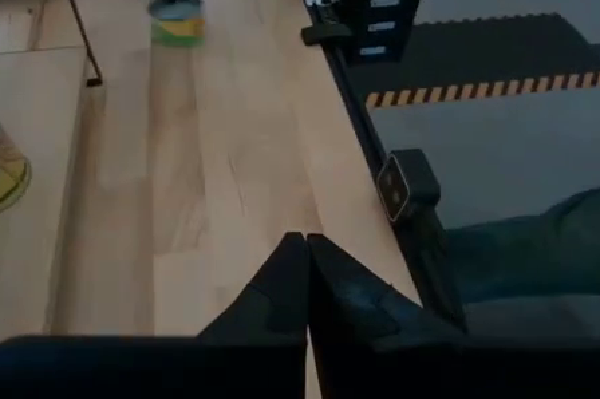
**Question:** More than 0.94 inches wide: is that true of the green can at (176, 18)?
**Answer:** Yes.

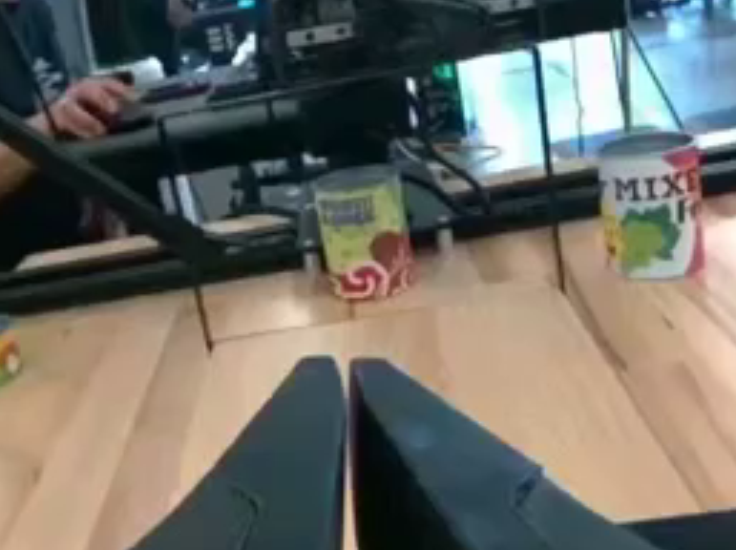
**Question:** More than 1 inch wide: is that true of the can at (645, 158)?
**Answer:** Yes.

